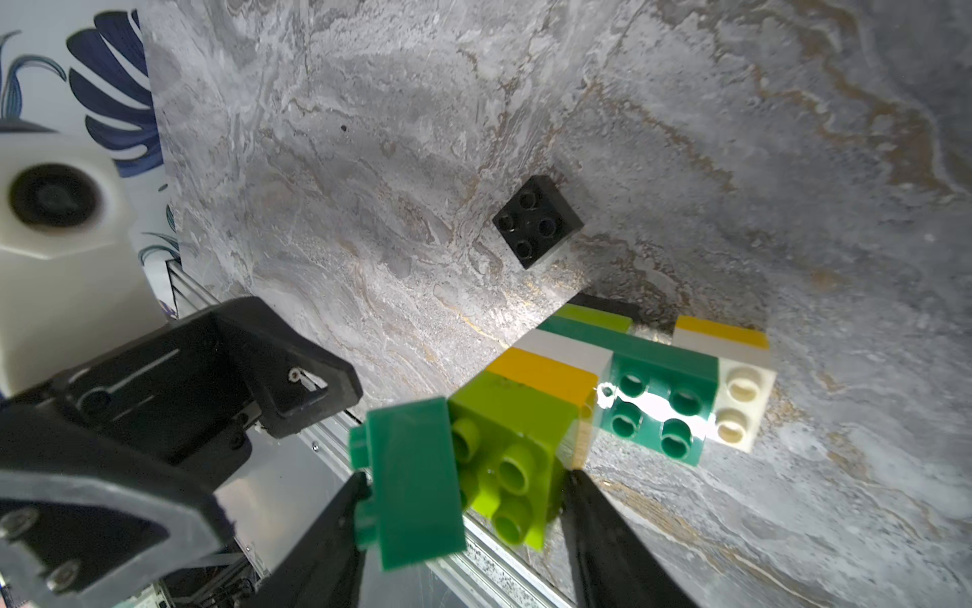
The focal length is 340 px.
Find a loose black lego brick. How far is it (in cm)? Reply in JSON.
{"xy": [536, 220], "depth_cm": 16.8}
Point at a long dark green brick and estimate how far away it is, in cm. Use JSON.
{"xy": [410, 484], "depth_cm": 7.7}
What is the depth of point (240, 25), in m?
0.303
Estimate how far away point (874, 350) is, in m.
0.125
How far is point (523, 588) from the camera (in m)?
0.260
